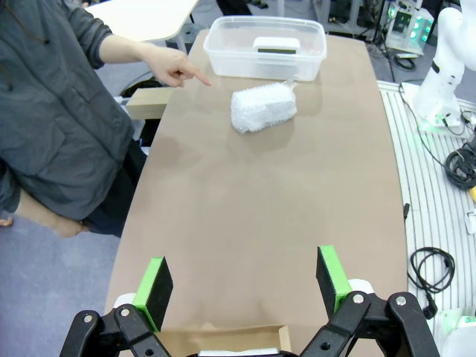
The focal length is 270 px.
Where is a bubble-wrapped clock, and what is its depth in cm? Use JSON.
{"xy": [262, 109], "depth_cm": 57.8}
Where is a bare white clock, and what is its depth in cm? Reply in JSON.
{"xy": [275, 44], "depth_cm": 69.5}
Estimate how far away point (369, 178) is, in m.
0.563
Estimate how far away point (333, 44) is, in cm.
80.3
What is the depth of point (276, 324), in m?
0.439
